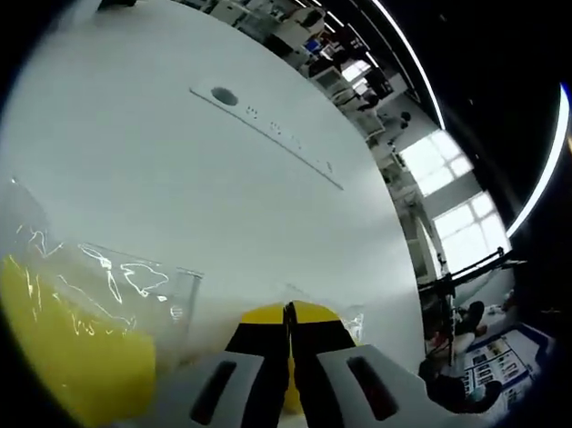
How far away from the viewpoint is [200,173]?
14.7 cm

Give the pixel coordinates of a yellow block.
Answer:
[72, 349]

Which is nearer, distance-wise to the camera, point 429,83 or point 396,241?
point 396,241

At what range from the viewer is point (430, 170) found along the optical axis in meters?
3.88

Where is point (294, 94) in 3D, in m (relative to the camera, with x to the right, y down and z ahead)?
(0.020, -0.311, 0.430)

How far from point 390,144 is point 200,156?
4.38 metres

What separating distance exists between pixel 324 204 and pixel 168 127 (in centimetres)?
21.7

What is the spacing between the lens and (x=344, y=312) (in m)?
0.20

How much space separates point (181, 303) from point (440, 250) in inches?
190.02

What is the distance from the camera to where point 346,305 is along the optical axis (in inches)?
8.07

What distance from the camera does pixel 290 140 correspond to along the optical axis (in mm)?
284

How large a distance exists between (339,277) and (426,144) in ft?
18.99

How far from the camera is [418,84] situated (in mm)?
3525

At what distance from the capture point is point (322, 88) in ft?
6.63

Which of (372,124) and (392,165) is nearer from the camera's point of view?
(372,124)

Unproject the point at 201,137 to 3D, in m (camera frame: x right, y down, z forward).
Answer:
(-0.081, -0.073, 0.162)

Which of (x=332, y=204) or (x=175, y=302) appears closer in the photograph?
(x=175, y=302)

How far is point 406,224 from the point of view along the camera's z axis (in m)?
3.92
